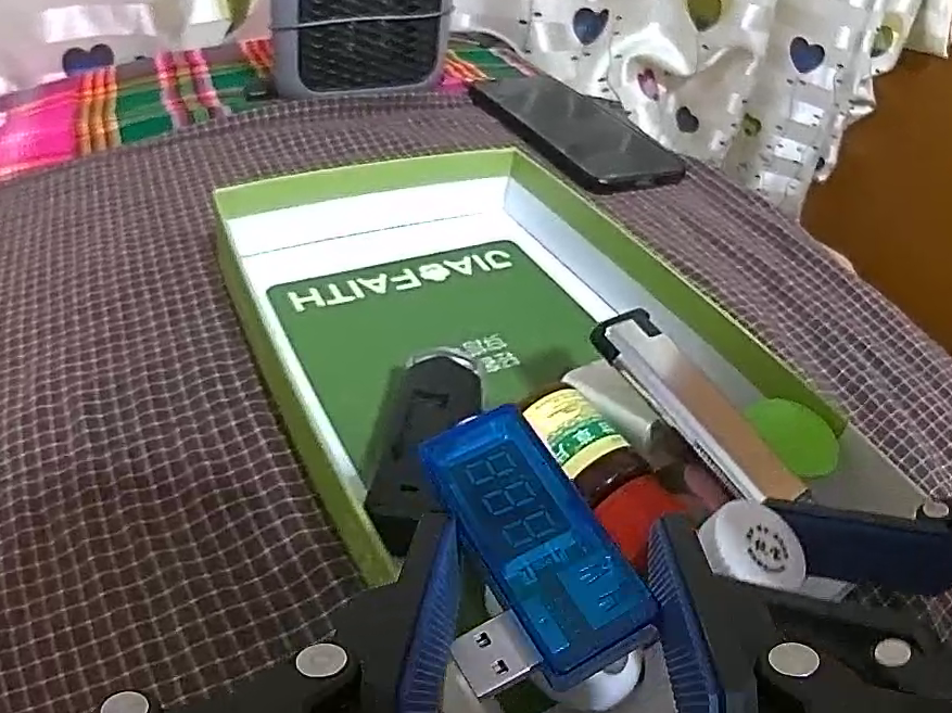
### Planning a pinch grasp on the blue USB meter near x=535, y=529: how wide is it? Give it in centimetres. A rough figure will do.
2 centimetres

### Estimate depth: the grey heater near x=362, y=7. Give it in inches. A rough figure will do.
14 inches

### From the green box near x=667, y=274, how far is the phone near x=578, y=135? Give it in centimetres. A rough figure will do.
19 centimetres

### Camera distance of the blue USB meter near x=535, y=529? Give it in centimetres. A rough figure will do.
12 centimetres

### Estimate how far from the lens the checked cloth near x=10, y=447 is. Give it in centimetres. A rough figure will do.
17 centimetres

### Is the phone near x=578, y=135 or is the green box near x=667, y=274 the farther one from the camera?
the phone

